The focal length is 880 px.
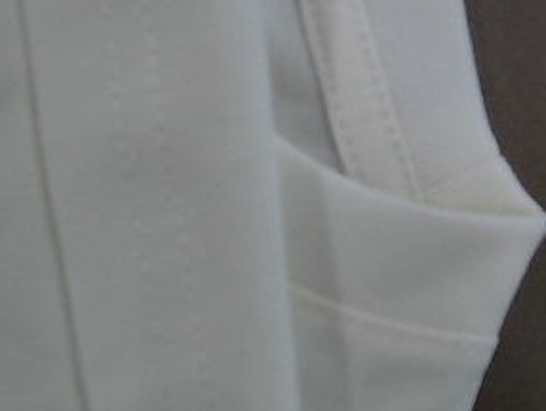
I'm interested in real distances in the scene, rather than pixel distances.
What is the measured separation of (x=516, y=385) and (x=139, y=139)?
0.077 metres

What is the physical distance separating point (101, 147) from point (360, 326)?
0.050 m

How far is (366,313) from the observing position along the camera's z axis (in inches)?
5.70

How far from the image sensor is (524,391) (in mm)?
151

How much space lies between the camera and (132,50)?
0.143 meters

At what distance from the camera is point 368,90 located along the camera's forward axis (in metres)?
0.150

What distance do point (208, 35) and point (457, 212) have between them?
0.161 feet

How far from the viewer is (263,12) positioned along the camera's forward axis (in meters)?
0.149

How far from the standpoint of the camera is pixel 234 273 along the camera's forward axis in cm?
13.9

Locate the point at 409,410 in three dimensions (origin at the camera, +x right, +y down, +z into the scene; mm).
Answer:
(23, 34, 144)

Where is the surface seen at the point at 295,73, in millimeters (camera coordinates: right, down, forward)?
(4, -22, 149)

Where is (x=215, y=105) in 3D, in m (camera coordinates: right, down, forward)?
(-0.009, -0.016, 0.142)

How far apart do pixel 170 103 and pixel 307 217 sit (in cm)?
2.8

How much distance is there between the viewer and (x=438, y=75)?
0.499 ft

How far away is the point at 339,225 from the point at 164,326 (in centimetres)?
3.3

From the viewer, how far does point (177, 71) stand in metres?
0.143

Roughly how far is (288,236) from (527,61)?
5.4cm

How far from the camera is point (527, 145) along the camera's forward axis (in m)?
0.155
